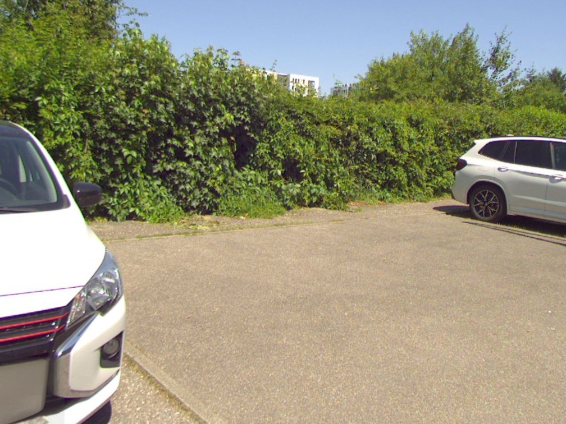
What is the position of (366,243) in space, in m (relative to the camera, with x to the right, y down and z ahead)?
(1.13, 0.41, 7.62)

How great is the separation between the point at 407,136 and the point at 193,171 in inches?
229

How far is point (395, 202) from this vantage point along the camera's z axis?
479 inches

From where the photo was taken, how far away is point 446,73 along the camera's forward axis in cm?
1923

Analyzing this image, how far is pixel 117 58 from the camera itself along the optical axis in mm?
8070

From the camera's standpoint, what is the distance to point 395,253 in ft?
23.8

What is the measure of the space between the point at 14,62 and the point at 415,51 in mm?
14857

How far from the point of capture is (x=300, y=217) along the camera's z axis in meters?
9.45

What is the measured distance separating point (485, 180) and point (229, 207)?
528cm

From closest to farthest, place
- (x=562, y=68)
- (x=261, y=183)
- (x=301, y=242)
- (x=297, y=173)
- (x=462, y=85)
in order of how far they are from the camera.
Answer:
(x=301, y=242) → (x=261, y=183) → (x=297, y=173) → (x=462, y=85) → (x=562, y=68)

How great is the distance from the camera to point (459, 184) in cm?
1132

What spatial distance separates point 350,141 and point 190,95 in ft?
13.6

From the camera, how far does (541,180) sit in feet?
33.0

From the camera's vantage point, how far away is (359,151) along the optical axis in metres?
12.0

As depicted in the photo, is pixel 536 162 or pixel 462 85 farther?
pixel 462 85

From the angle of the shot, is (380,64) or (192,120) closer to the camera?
(192,120)

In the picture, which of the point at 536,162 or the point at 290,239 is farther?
the point at 536,162

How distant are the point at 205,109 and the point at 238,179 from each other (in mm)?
1312

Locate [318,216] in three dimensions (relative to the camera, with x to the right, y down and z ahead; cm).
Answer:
(62, 8, 970)

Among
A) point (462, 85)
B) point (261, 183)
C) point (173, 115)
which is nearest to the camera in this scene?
point (173, 115)

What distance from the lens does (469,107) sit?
1535 centimetres

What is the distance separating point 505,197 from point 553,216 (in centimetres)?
92

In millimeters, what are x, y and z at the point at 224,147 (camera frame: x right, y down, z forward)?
(-957, -1019, 9074)
